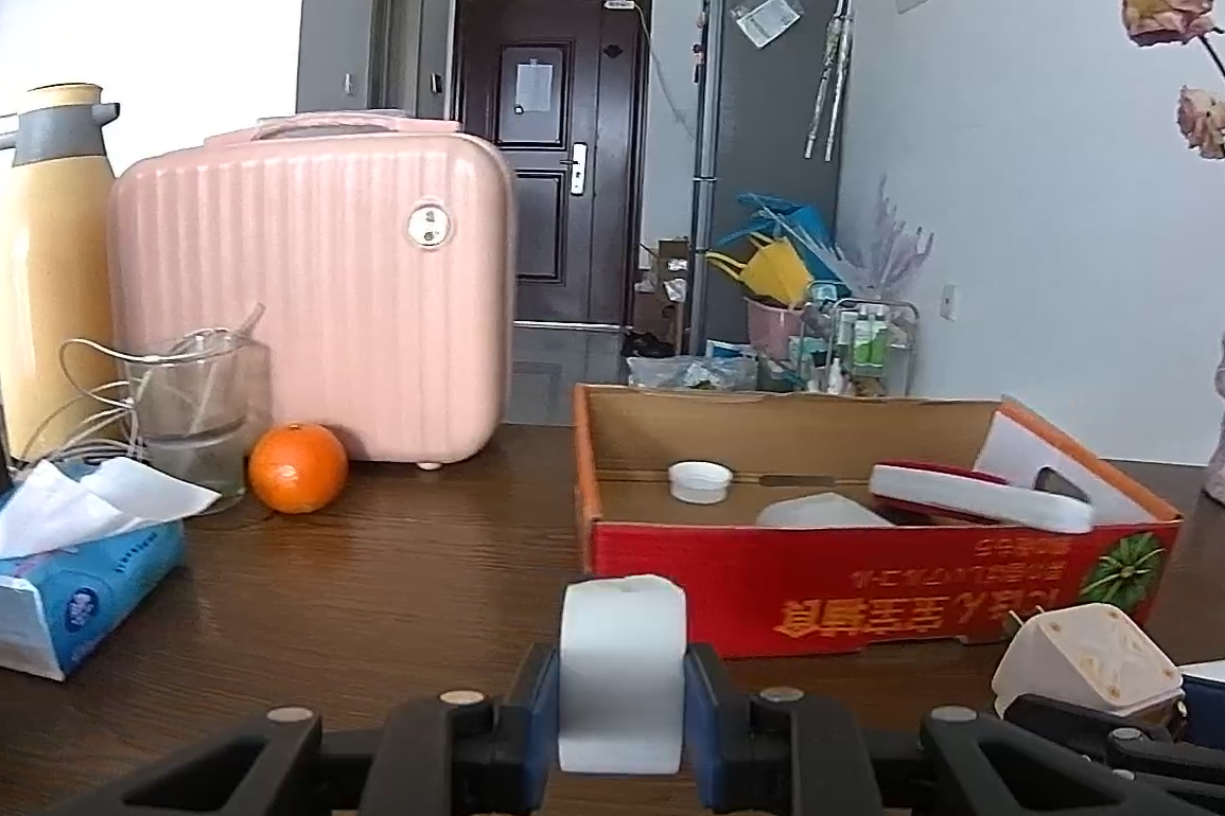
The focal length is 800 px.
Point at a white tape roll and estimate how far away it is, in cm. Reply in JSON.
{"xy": [625, 630], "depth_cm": 14.2}
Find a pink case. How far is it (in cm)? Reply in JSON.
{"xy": [371, 232], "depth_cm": 48.4}
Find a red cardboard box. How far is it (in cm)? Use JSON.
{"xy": [766, 591], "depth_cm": 34.5}
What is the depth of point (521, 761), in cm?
9.4
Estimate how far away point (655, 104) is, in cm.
435.1
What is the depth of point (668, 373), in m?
2.87
